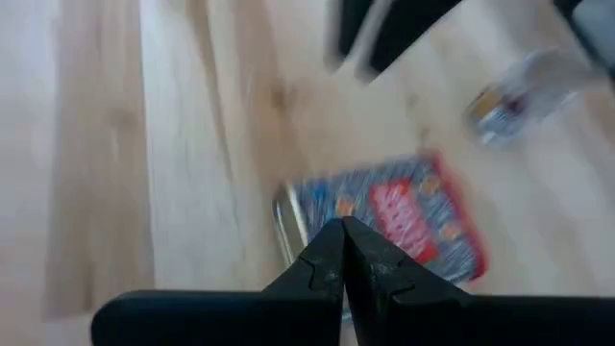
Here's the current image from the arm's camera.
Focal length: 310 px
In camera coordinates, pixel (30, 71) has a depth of 16.8 cm.
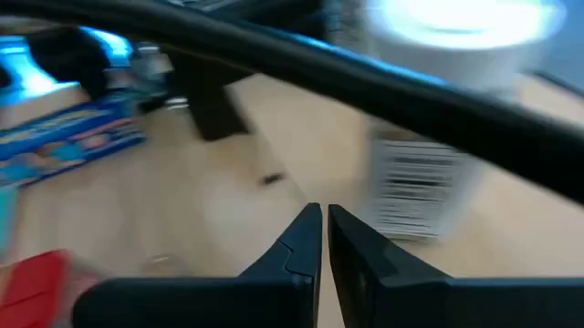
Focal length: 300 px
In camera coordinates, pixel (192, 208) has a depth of 36.0 cm.
